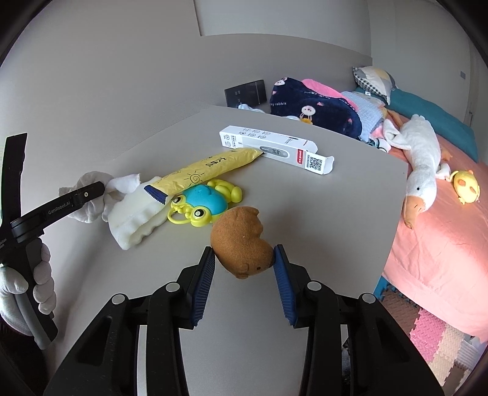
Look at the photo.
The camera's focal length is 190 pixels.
Suppose you list the objects from nearest to farthest relative to the camera. Is the brown plush toy listed earlier than the yellow wrapper? Answer: yes
Discarding the one that sits higher in the picture, which of the brown plush toy or the yellow wrapper is kept? Answer: the brown plush toy
Viewed upside down, would the brown plush toy look higher in the photo than the yellow wrapper? Answer: yes
